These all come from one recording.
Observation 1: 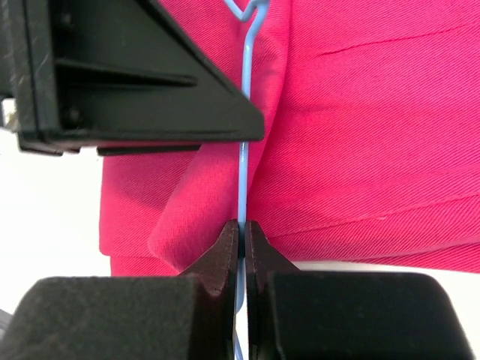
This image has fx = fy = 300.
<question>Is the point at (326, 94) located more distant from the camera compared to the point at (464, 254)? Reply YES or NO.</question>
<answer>YES</answer>
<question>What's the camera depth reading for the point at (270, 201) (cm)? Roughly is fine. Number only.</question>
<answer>18</answer>
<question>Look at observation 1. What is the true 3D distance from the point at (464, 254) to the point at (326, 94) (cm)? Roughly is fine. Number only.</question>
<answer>11</answer>
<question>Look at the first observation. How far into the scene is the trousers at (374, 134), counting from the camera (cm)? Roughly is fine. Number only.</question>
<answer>17</answer>
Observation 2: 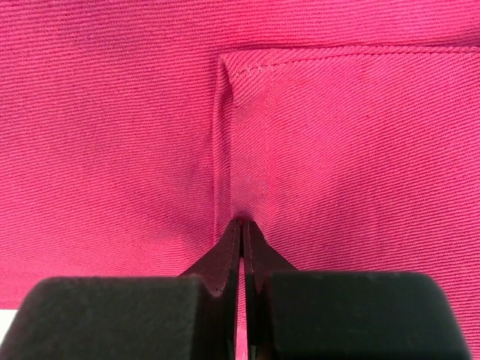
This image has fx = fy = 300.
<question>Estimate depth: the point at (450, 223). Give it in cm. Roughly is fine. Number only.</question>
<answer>14</answer>
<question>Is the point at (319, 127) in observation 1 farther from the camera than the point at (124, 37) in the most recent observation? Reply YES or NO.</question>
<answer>YES</answer>
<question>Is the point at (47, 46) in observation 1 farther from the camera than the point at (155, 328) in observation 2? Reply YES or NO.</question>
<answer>YES</answer>
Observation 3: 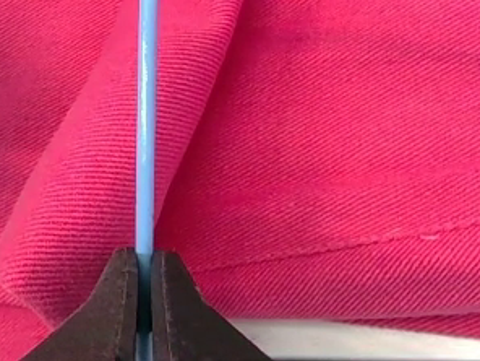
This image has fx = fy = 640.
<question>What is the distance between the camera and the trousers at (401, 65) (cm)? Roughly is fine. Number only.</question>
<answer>19</answer>
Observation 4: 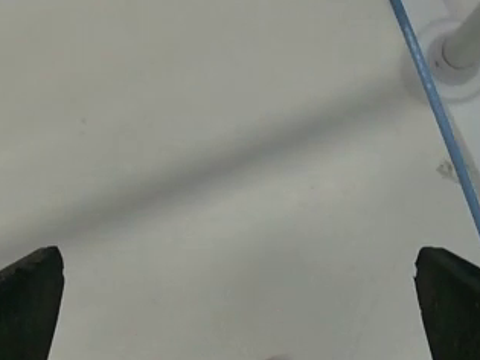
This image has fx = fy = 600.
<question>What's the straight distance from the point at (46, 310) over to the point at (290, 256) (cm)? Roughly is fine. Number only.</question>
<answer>29</answer>
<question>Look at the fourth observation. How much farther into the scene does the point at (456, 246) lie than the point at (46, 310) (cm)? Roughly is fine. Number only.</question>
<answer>28</answer>
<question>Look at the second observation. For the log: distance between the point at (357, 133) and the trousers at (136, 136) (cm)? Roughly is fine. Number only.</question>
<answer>9</answer>
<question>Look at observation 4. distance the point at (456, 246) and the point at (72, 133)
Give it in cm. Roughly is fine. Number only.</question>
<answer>28</answer>
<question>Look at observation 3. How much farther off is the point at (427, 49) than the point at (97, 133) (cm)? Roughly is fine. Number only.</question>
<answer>4</answer>
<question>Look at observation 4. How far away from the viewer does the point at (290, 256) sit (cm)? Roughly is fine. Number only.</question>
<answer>42</answer>
